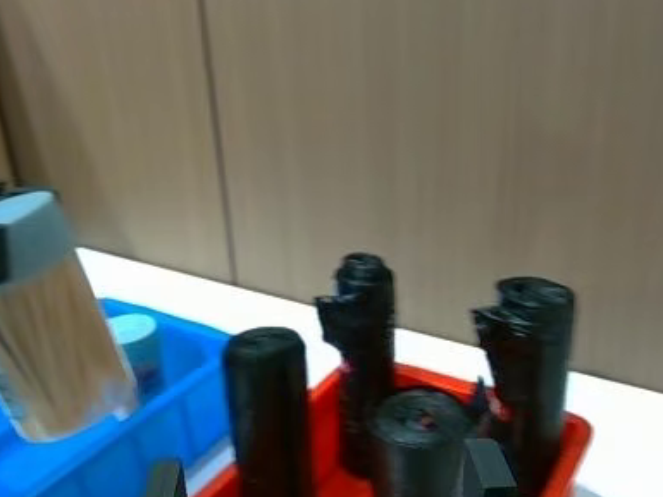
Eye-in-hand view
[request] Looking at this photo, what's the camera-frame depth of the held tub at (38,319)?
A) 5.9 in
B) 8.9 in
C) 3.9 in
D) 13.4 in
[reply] B
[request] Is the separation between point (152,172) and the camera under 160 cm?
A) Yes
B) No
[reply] A
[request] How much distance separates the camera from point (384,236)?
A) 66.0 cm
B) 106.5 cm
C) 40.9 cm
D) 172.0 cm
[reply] A
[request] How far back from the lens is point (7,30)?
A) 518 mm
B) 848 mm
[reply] B
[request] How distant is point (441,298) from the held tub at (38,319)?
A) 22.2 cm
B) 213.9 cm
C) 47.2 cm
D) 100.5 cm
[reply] C
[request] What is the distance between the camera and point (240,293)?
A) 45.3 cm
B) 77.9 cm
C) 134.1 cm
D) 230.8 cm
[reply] B
